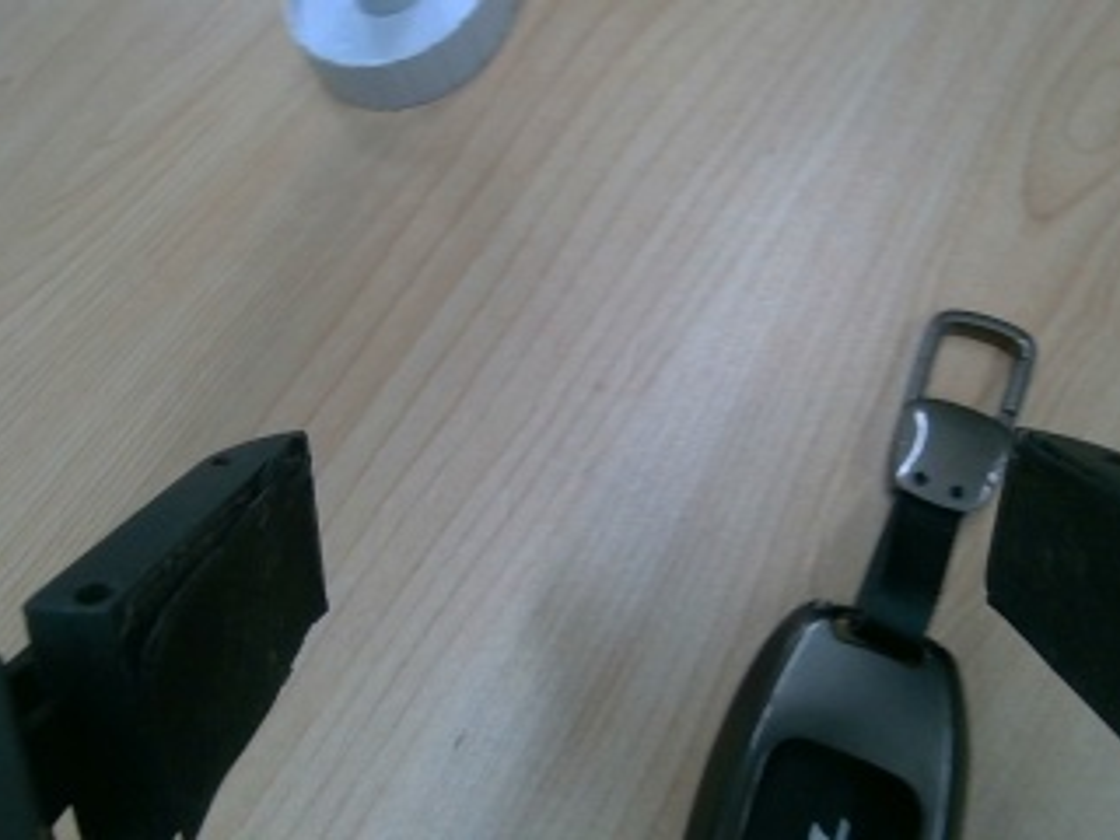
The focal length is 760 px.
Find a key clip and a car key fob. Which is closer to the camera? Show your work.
Key clip: pixel (953, 442), depth: about 14.5 cm
Car key fob: pixel (834, 764), depth: about 12.5 cm
Compare the depths: 12.5 < 14.5
Closer to the camera: car key fob
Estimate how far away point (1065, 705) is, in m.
0.136
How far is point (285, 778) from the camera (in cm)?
15.7
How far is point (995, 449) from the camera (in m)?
0.144
